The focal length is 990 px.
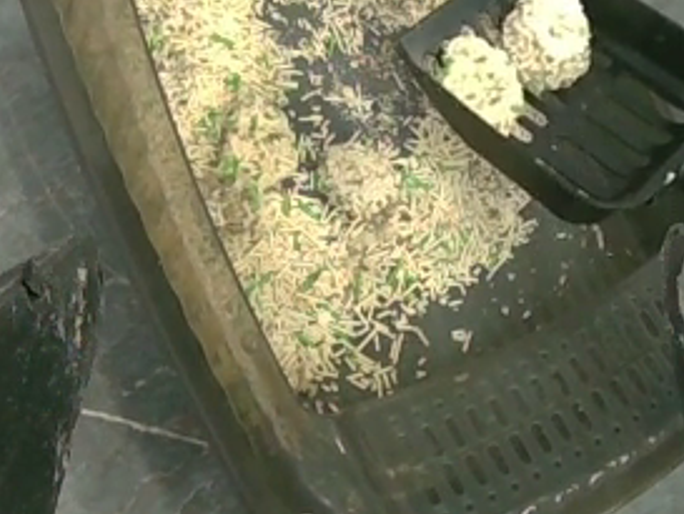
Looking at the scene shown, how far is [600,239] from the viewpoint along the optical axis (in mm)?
499

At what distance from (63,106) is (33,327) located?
28.8cm

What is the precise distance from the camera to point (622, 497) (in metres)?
0.391

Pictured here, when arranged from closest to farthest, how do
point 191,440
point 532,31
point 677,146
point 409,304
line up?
point 677,146 < point 532,31 < point 191,440 < point 409,304

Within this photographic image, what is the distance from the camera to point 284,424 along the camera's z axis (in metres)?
0.351

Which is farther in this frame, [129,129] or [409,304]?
[409,304]

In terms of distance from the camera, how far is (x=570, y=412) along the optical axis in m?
0.393

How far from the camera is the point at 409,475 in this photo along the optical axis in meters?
0.369

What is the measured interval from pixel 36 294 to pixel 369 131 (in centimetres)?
36.4

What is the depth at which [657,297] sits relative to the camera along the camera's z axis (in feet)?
1.376

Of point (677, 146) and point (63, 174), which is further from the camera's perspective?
point (63, 174)

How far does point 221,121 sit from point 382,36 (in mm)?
103

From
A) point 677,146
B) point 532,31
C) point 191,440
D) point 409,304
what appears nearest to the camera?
point 677,146

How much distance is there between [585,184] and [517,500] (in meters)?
0.120

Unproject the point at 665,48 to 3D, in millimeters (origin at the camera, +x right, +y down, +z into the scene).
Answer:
(134, -86, 393)

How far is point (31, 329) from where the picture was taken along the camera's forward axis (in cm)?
12.7

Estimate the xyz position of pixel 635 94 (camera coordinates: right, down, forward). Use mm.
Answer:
(121, -67, 396)

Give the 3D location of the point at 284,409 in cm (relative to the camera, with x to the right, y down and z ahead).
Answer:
(-2.0, 5.2, 35.3)

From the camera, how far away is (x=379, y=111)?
0.488m

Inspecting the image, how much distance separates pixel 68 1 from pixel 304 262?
0.155m

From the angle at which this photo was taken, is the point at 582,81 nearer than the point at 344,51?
Yes

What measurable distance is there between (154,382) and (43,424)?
0.998ft

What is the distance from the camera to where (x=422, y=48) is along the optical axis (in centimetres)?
38.1
